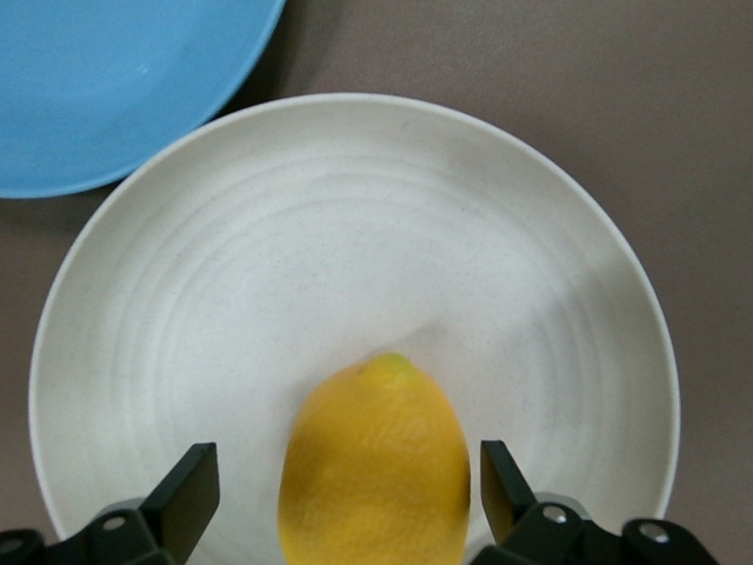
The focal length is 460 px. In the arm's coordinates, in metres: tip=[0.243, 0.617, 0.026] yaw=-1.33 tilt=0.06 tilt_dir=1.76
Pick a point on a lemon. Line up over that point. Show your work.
Lemon: pixel (374, 462)
Going straight down, the gripper lands at: (349, 450)
Error right in the picture ≈ 0.012 m
Error up in the picture ≈ 0.016 m (measured parallel to the ground, though from here the point appears below the landing spot)
Picture right, in the arm's axes = (cos(yaw), sin(yaw)) = (cos(-1.33), sin(-1.33)) = (0.238, -0.971)
Picture up, in the arm's axes = (-sin(yaw), cos(yaw)) = (0.971, 0.238)
Move = error right × picture right + error up × picture up = 0.012 × (0.238, -0.971) + 0.016 × (0.971, 0.238) = (0.018, -0.008) m
Target = tip + move = (0.243, 0.617) + (0.018, -0.008) = (0.261, 0.609) m
Distance to move = √(0.018² + (-0.008)²) = 0.01970 m
Already lined up (within 0.02 m)? 0.01970 < 0.02, so yes
